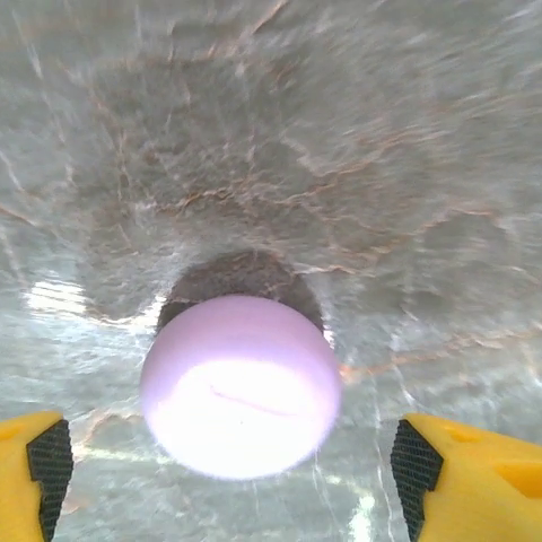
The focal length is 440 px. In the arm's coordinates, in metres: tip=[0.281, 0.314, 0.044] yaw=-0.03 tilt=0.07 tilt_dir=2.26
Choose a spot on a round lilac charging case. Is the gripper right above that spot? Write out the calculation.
Round lilac charging case: at (239, 387)
Spot straight below the gripper: (233, 411)
Error right in the image: about 0.002 m
Error up in the image: about 0.006 m
Image right, in the arm's axes = (cos(yaw), sin(yaw)) = (cos(-0.03), sin(-0.03)) = (1.000, -0.030)
Image up, in the arm's axes = (-sin(yaw), cos(yaw)) = (0.030, 1.000)
Move = error right * image right + error up * image up = 0.002 * (1.000, -0.030) + 0.006 * (0.030, 1.000) = (0.002, 0.006) m
Goal = tip + move = (0.281, 0.314) + (0.002, 0.006) = (0.283, 0.320) m
Length of the move = sqrt(0.002^2 + 0.006^2) = 0.006 m
Lined up (within 0.02 m)? 0.006 < 0.02, so yes
